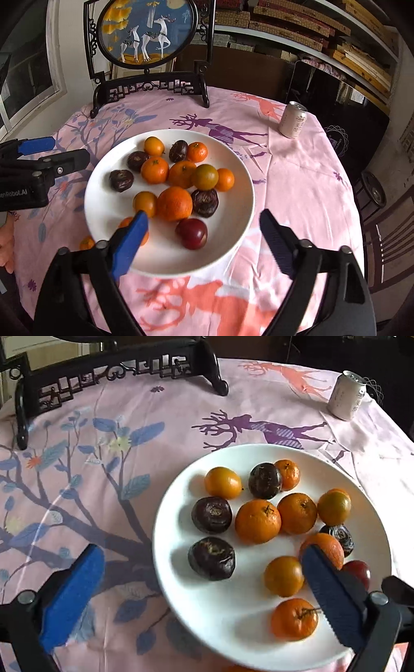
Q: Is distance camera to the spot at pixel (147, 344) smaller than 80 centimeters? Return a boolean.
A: true
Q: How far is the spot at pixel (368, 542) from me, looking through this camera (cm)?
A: The depth is 24.7 centimeters.
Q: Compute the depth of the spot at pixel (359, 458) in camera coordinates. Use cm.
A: I'd say 35.1 centimeters.
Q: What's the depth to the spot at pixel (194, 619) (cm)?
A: I'd estimate 18.1 centimeters.
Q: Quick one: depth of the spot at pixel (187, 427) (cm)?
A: 36.4 centimeters or so.
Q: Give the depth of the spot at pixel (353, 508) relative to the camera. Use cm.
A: 27.3 centimeters or so.
